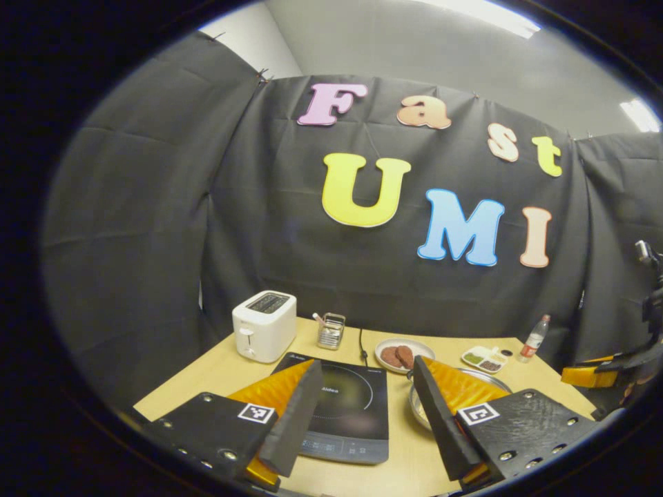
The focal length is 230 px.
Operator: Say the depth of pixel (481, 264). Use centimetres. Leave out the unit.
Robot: 81.3
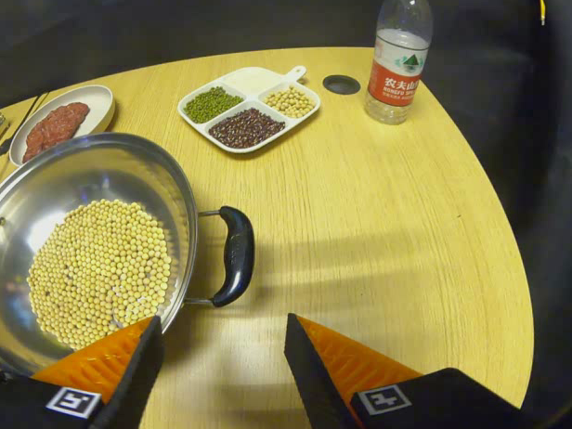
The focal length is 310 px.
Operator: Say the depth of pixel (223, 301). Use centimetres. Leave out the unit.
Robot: 18.9
